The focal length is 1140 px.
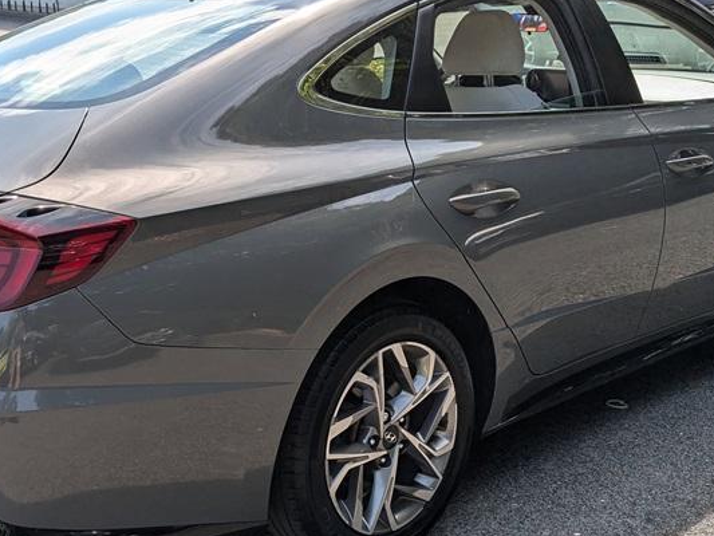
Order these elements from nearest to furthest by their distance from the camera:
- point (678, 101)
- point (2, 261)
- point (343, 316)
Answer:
point (2, 261) < point (343, 316) < point (678, 101)

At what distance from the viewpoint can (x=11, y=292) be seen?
7.75 ft

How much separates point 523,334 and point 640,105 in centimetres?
100

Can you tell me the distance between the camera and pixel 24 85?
3.15m

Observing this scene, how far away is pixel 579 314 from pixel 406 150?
96 cm

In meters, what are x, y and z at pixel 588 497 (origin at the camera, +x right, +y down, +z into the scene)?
(0.74, 0.74, 3.65)

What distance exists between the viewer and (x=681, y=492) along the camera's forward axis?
3.69m

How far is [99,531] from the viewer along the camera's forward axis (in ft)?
8.35

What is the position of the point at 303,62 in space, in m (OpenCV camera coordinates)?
(-0.14, -0.54, 3.03)

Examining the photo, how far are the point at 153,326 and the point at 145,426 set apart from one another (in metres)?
0.23

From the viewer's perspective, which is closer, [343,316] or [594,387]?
[343,316]

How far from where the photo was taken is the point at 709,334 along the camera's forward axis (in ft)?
14.6

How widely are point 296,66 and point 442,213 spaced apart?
1.85ft

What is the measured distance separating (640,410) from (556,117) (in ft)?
4.30

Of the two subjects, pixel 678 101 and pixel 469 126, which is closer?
pixel 469 126

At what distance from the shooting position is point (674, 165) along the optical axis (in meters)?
4.01

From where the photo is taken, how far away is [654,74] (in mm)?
4255

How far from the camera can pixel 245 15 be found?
3295 millimetres

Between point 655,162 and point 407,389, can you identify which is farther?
point 655,162

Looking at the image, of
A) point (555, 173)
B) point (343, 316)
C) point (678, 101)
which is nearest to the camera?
point (343, 316)

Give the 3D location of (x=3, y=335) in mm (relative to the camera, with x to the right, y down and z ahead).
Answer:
(-746, 141, 2351)

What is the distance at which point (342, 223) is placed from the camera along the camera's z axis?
2.88 metres

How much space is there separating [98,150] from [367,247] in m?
0.72
